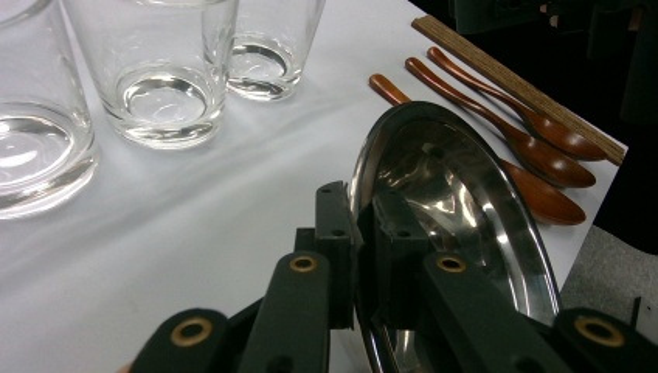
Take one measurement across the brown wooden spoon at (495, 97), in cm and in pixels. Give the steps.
True size ≈ 18.3 cm
Opposite edges: (426, 55), (599, 160)
Apparent size = √((599 - 426)² + (160 - 55)²) = 202 px
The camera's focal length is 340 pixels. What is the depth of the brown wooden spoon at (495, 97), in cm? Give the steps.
Distance = focal length × true size / apparent size = 340 × 18.3 / 202 = 30.8 cm
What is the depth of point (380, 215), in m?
0.091
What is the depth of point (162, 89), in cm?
15.7
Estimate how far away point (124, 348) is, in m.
0.128
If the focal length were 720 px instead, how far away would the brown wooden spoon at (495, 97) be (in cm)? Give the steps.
Distance = focal length × true size / apparent size = 720 × 18.3 / 202 = 65.2 cm
